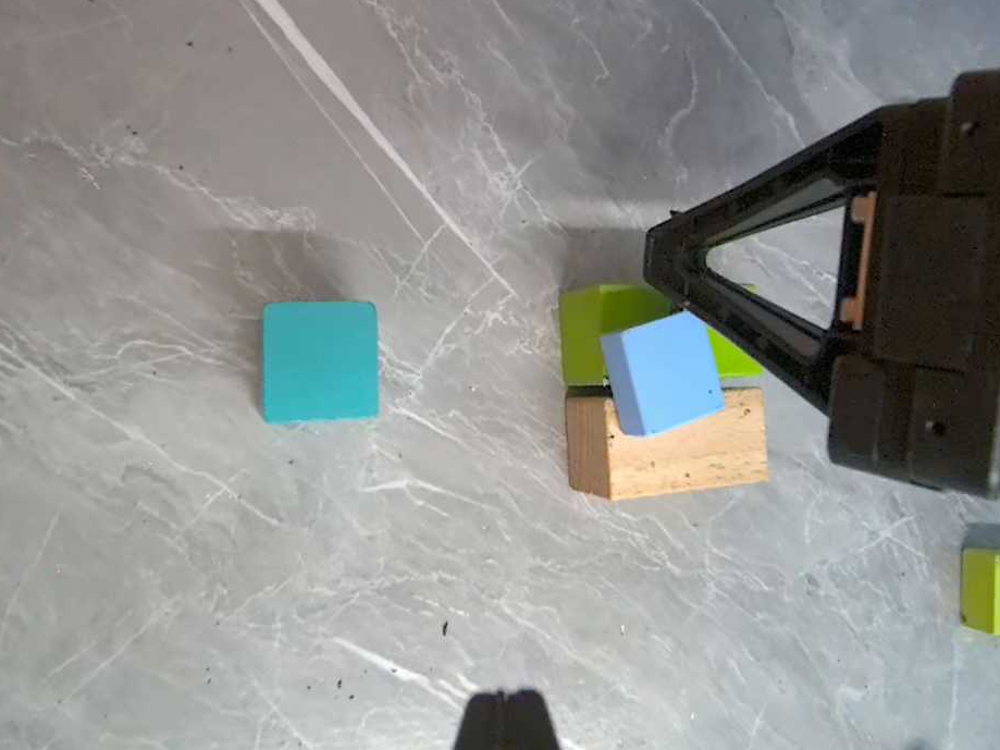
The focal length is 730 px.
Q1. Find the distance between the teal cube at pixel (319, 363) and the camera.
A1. Roughly 0.194 m from the viewpoint.

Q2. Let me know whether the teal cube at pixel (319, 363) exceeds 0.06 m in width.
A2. No

